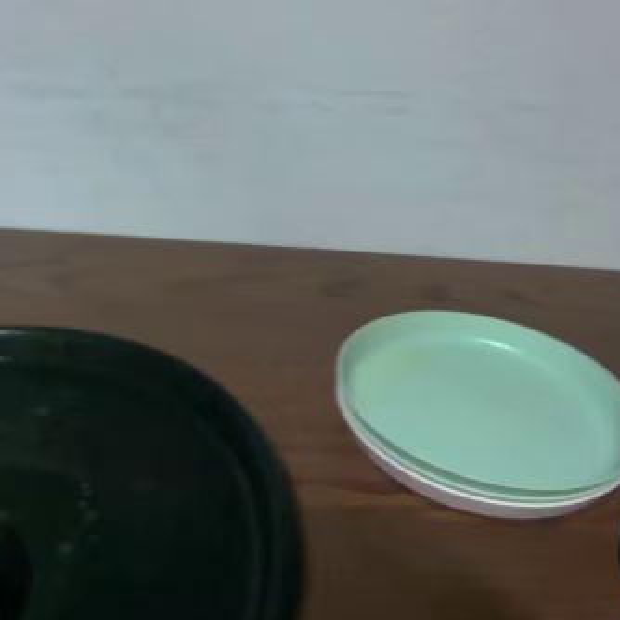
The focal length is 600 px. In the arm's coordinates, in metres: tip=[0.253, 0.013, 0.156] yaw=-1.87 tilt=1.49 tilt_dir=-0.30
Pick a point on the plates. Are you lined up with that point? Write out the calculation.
Plates: at (489, 398)
Going straight down, the gripper lands: below the image
Offset right in the image ~ 0.126 m
Offset up in the image ~ 0.262 m
Image right, in the arm's axes = (cos(yaw), sin(yaw)) = (cos(-1.87), sin(-1.87)) = (-0.295, -0.956)
Image up, in the arm's axes = (-sin(yaw), cos(yaw)) = (0.956, -0.295)
Move = offset right * image right + offset up * image up = 0.126 * (-0.295, -0.956) + 0.262 * (0.956, -0.295) = (0.213, -0.198) m
Goal = tip + move = (0.253, 0.013) + (0.213, -0.198) = (0.466, -0.185) m
Distance to move = sqrt(0.213**2 + (-0.198)**2) = 0.291 m
Lined up (within 0.02 m)? 0.291 >= 0.02, so no
